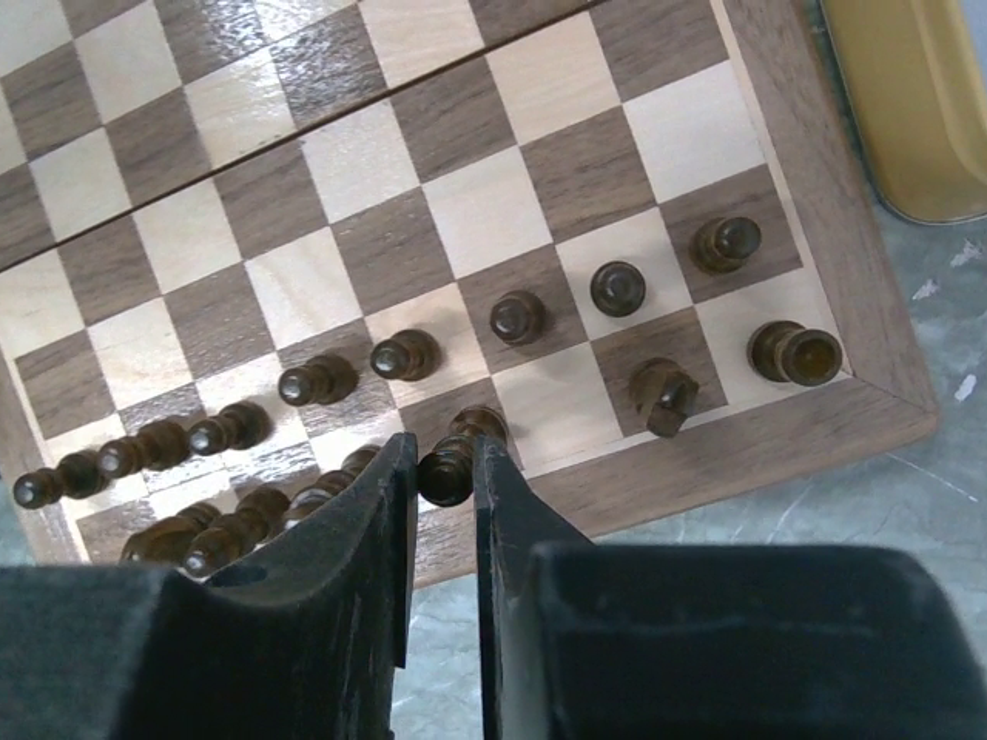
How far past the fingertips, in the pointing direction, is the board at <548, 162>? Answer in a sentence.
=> Along where the gripper points, the separation between its tips and the board at <548, 162> is 9cm.
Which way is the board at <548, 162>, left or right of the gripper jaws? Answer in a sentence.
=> To center on the board at <548, 162>, the arm must translate right.
